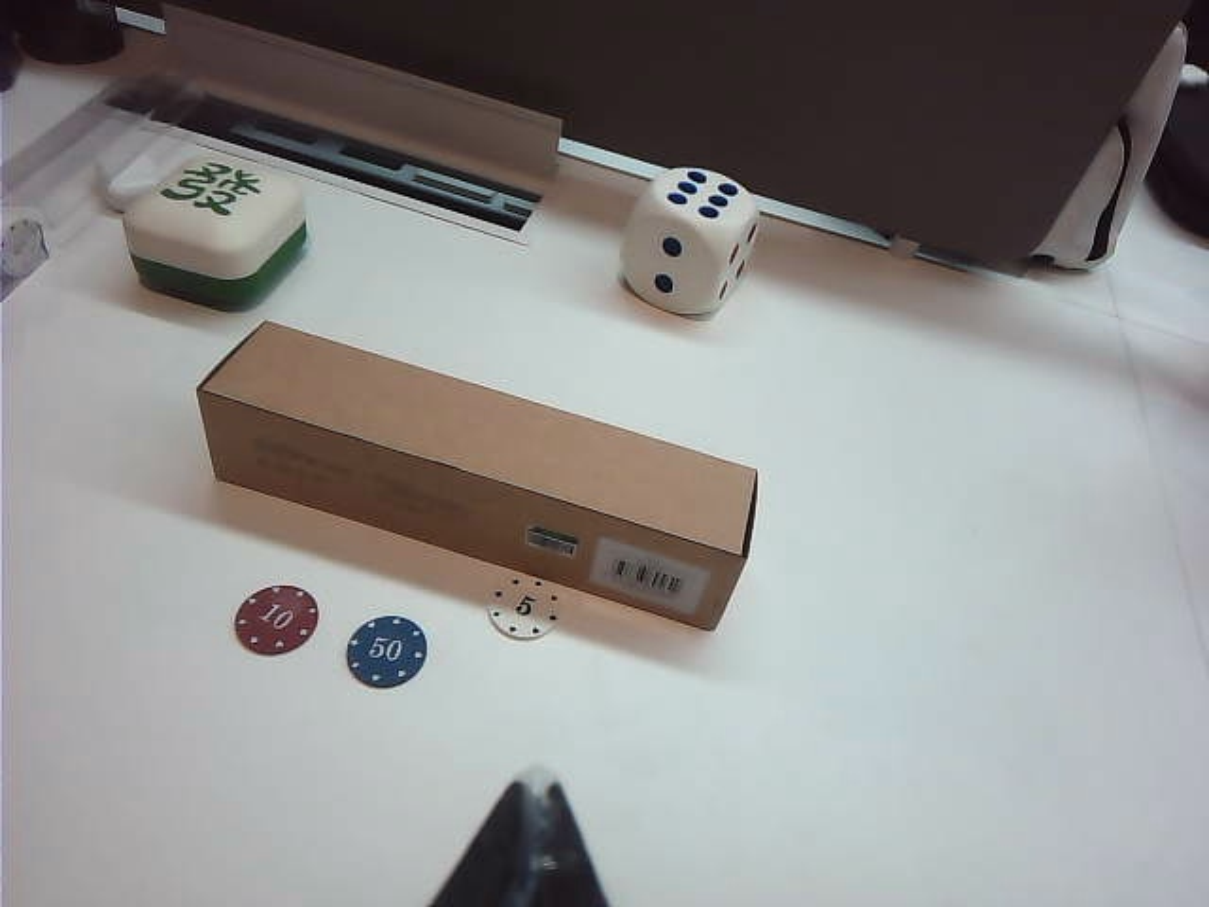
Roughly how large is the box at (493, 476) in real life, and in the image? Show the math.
Physical size ≈ 28.9 cm
Edge pixels: (201, 387), (747, 554)
Apparent size = √((747 − 201)² + (554 − 387)²) = 571 px
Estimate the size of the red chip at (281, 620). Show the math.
Physical size ≈ 3.9 cm
Edge pixels: (235, 620), (318, 620)
Apparent size = 318 − 235 = 83 px
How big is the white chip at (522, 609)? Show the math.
Physical size ≈ 3.6 cm
Edge pixels: (488, 607), (555, 612)
Apparent size = √((555 − 488)² + (612 − 607)²) = 67 px
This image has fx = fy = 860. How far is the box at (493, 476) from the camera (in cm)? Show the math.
Distance from the camera = focal length × physical size ÷ apparent size = 860 × 28.9 ÷ 571 = 43.5 cm
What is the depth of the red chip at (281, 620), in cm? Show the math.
Distance from the camera = focal length × physical size ÷ apparent size = 860 × 3.9 ÷ 83 = 40.4 cm
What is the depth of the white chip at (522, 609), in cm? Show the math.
Distance from the camera = focal length × physical size ÷ apparent size = 860 × 3.6 ÷ 67 = 46.2 cm
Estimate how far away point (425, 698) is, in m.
0.419
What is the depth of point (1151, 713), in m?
0.488
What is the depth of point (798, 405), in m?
0.617
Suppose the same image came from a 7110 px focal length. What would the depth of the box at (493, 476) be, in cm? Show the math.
Distance from the camera = focal length × physical size ÷ apparent size = 7110 × 28.9 ÷ 571 = 359.9 cm
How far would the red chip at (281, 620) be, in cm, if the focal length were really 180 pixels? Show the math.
Distance from the camera = focal length × physical size ÷ apparent size = 180 × 3.9 ÷ 83 = 8.5 cm
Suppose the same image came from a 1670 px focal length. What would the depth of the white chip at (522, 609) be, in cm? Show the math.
Distance from the camera = focal length × physical size ÷ apparent size = 1670 × 3.6 ÷ 67 = 89.7 cm
